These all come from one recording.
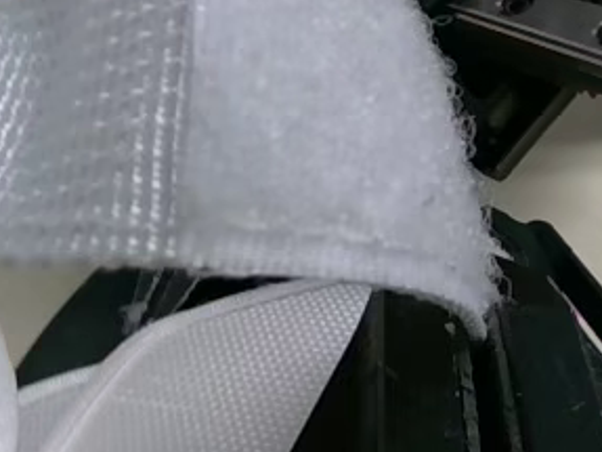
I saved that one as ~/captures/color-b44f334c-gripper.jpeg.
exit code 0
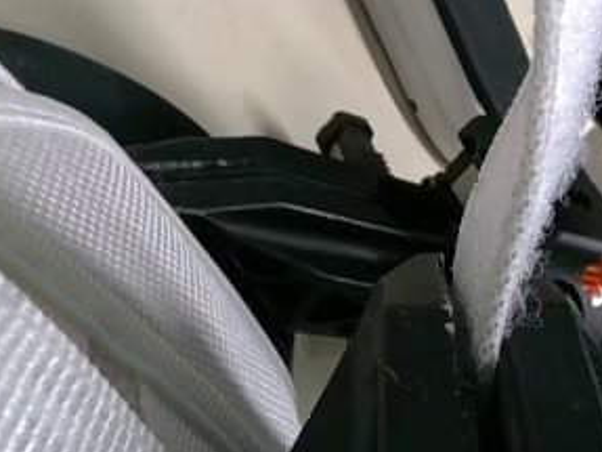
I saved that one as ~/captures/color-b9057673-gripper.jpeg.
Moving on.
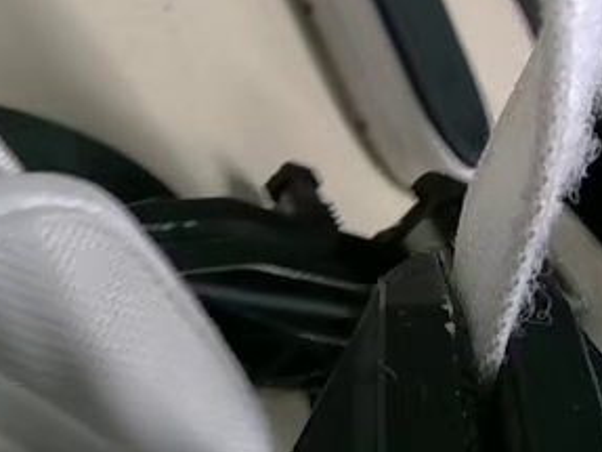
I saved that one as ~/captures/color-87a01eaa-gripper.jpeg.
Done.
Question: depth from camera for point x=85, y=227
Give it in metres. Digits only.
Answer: 0.114

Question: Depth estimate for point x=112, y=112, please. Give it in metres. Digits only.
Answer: 0.207

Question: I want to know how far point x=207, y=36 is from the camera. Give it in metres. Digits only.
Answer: 0.254

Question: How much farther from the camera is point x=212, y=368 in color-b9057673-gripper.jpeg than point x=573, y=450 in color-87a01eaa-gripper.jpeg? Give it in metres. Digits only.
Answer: 0.035

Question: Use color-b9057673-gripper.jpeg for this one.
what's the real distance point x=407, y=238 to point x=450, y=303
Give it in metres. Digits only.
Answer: 0.072

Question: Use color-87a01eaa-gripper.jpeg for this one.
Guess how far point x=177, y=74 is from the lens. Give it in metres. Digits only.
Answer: 0.235

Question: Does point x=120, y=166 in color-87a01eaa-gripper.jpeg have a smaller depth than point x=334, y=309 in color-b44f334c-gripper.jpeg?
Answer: no

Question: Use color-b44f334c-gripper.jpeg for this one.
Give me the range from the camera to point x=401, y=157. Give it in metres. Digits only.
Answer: 0.063

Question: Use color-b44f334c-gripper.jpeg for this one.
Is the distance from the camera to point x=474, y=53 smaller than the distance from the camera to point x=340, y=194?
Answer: no

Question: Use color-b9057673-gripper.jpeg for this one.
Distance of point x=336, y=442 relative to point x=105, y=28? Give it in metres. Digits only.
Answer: 0.154

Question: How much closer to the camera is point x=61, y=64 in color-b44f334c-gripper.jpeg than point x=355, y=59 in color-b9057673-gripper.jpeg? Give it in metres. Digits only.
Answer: 0.233

